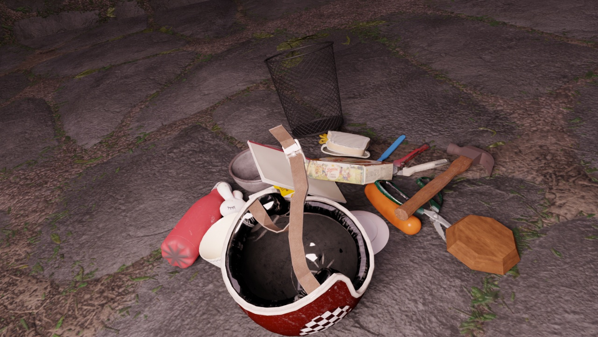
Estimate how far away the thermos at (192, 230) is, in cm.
92.8
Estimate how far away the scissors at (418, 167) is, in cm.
99.6
